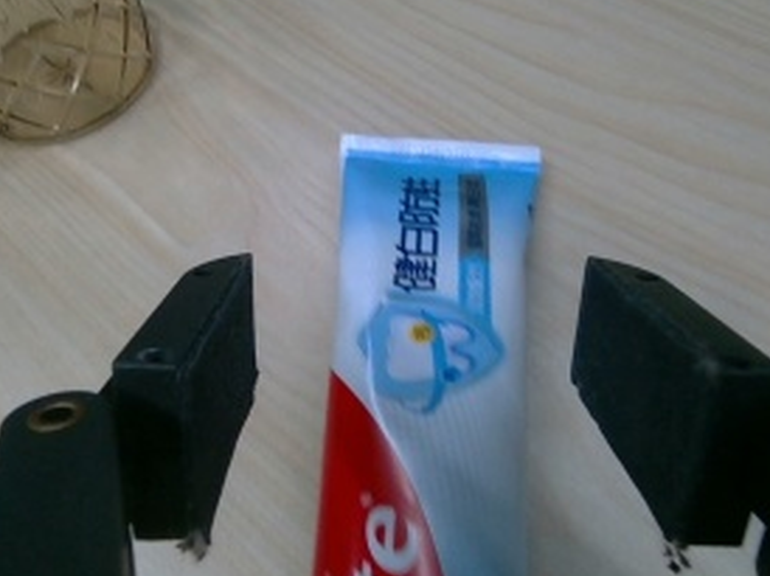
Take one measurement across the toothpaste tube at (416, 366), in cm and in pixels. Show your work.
Physical size: about 4.2 cm
Edges: (336, 363), (521, 370)
Apparent size = sqrt((521 - 336)^2 + (370 - 363)^2) = 185 px
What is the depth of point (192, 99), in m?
0.21
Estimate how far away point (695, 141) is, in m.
0.18
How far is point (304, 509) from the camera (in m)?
0.14
